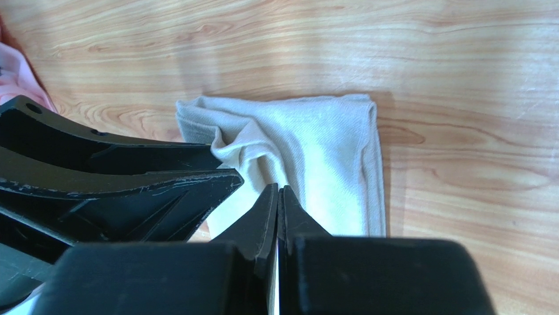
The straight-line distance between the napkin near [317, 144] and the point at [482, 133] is 8 centimeters.
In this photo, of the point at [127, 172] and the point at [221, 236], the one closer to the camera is the point at [221, 236].
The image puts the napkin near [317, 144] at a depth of 17 centimeters.
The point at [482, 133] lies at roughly 13 centimeters from the camera.
